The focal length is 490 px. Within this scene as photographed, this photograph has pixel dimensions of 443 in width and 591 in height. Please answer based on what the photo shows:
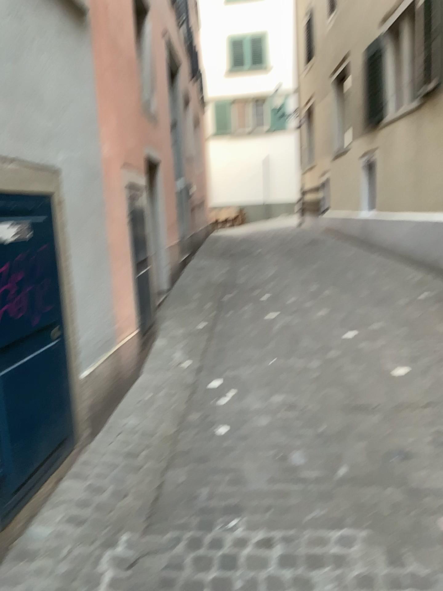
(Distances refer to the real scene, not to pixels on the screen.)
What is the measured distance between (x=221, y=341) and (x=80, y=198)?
2099 millimetres

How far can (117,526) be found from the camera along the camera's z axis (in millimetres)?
2080

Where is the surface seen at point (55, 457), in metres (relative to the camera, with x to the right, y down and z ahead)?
(-0.77, 0.75, 2.27)

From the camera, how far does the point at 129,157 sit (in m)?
3.71

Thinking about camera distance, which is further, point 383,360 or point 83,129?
point 383,360

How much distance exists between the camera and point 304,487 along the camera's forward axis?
2285 millimetres

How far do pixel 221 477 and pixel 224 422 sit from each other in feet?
1.82

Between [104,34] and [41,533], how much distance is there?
2.74 meters

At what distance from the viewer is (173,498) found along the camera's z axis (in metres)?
2.26

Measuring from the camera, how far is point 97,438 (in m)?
2.69

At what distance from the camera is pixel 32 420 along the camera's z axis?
2066 millimetres

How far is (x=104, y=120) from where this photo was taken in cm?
297

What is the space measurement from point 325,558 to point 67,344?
1482 mm

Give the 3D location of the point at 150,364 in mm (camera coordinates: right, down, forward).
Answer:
(-556, 545, 3799)

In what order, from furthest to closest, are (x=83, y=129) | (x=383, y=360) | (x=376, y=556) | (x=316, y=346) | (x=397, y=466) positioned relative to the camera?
(x=316, y=346)
(x=383, y=360)
(x=83, y=129)
(x=397, y=466)
(x=376, y=556)

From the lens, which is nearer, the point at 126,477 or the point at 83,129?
the point at 126,477

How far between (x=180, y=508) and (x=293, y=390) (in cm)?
133

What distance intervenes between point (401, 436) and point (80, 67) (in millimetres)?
2639

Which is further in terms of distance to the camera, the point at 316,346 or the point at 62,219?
the point at 316,346

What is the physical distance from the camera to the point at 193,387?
3.43 meters

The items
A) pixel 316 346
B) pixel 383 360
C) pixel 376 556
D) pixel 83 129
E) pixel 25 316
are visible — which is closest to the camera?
pixel 376 556

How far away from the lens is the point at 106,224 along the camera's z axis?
302 cm

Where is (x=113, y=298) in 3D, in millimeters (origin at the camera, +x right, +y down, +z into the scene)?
(-686, 25, 3104)
